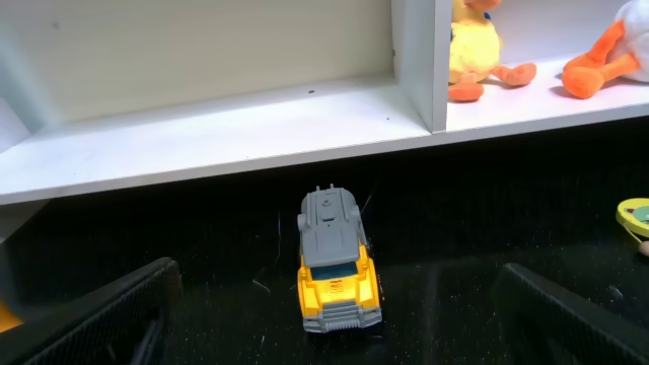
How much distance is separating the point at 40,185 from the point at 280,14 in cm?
33.5

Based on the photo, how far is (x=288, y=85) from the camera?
0.476 m

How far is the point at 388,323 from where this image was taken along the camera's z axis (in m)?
0.245

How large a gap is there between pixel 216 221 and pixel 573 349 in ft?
1.186

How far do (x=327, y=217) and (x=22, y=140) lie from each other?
49.4cm

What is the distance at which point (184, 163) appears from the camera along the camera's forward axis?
0.321 m

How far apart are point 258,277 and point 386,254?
0.397 feet

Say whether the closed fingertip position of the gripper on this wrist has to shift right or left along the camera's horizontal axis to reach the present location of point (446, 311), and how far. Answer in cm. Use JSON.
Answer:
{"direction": "right", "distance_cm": 9.6}

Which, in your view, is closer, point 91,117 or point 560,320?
point 560,320

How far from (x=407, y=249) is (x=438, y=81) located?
151mm

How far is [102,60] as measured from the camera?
0.454 m

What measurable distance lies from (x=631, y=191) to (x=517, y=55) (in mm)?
205

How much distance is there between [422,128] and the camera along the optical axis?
0.310 metres

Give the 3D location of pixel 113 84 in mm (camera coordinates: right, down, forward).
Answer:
(-299, -143, 472)

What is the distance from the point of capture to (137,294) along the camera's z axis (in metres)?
0.083

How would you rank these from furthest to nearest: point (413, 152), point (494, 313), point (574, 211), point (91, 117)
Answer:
point (91, 117), point (413, 152), point (574, 211), point (494, 313)

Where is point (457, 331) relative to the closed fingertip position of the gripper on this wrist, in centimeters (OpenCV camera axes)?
(9.9, 7.0, 13.6)

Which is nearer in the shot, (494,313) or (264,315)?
(494,313)

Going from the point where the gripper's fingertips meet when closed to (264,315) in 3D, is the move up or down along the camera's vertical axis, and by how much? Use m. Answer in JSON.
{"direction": "down", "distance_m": 0.073}

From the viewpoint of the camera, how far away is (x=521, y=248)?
0.284 metres

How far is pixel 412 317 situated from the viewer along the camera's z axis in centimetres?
24.7

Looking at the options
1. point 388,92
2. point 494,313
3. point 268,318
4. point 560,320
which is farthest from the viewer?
point 388,92

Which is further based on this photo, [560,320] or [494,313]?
[494,313]

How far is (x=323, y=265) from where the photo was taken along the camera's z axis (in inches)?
8.90

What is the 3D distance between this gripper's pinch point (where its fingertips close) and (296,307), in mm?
187

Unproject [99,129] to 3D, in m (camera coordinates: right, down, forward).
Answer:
(-0.302, -0.074, 0.448)

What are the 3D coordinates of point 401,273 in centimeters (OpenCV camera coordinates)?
(7.1, 7.8, 28.2)
